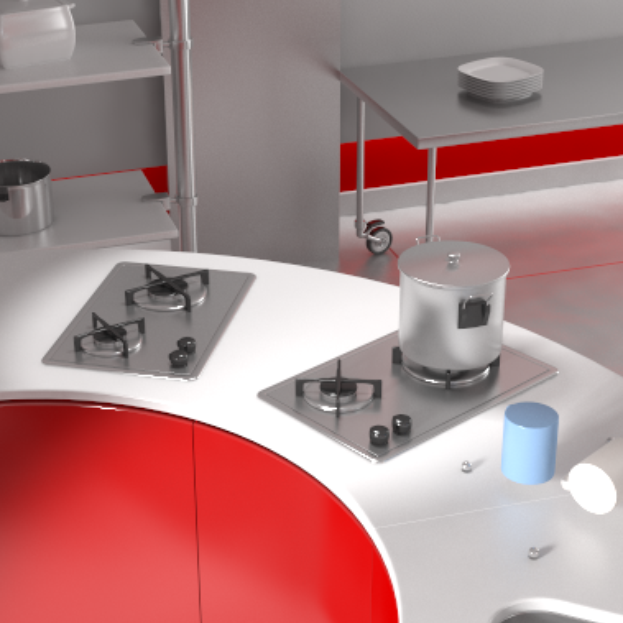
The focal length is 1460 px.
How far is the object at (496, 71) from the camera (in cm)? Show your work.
Endpoints: (458, 67), (543, 73)
Actual span: about 26.5 cm
Span in the image = sqrt((543 - 458)^2 + (73 - 67)^2) = 85 px
Distance from the camera = focal length * actual span / span in the image = 1460 * 26.5 / 85 = 455.2 cm
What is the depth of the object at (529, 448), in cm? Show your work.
Endpoints: (532, 402), (527, 484)
Actual span: about 12.7 cm
Span in the image = sqrt((532 - 527)^2 + (484 - 402)^2) = 82 px
Distance from the camera = focal length * actual span / span in the image = 1460 * 12.7 / 82 = 226.1 cm
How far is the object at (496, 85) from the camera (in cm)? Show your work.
Endpoints: (459, 88), (542, 86)
Actual span: about 25.8 cm
Span in the image = sqrt((542 - 459)^2 + (88 - 86)^2) = 83 px
Distance from the camera = focal length * actual span / span in the image = 1460 * 25.8 / 83 = 453.8 cm
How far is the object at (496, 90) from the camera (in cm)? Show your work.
Endpoints: (460, 90), (540, 89)
Actual span: about 25.1 cm
Span in the image = sqrt((540 - 460)^2 + (90 - 89)^2) = 80 px
Distance from the camera = focal length * actual span / span in the image = 1460 * 25.1 / 80 = 458.1 cm
